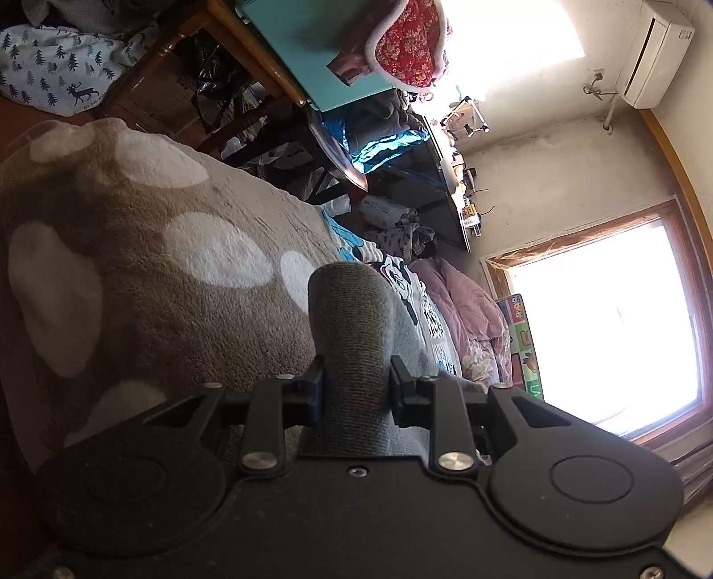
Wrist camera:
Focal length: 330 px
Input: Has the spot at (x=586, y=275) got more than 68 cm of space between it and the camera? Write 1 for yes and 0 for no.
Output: 1
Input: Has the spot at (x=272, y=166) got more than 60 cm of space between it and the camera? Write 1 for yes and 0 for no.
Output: 1
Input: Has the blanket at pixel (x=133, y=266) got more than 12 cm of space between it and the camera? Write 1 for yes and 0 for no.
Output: 1
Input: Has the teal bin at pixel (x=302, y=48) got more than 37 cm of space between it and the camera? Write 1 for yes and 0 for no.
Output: 1
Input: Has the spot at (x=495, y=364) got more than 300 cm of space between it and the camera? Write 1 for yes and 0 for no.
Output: 0
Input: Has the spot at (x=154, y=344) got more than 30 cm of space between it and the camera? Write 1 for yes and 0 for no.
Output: 0
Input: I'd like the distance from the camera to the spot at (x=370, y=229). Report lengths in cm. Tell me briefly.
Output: It's roughly 181 cm from the lens.
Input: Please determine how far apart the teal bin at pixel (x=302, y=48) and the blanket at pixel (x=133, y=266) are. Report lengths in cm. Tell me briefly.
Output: Best guess: 69 cm.
